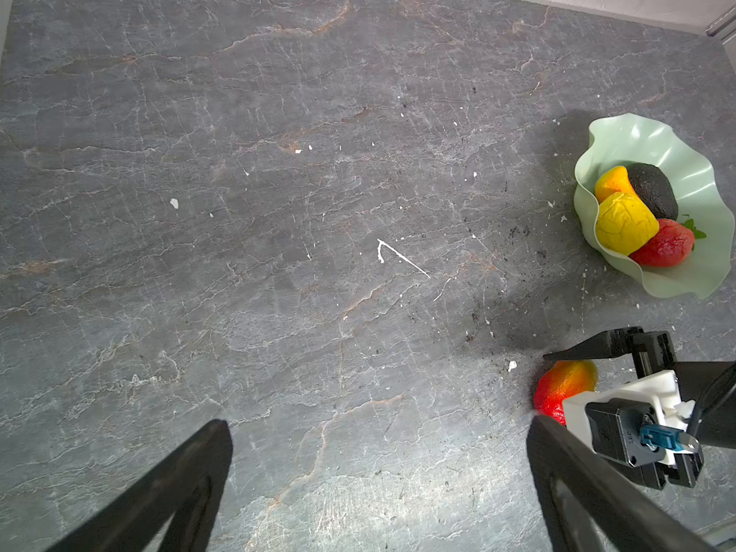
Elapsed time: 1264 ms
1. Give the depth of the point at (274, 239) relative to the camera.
31.4 cm or so.
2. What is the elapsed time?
The elapsed time is 1264 ms.
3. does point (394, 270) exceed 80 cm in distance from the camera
No
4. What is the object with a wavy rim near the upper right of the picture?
A pale green bowl.
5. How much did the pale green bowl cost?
I can't tell the bowl's price from the photo.
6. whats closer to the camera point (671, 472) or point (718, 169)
Point (671, 472) is nearer the lens.
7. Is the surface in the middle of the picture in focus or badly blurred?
It is in focus, with its fine veins and marks clearly visible.
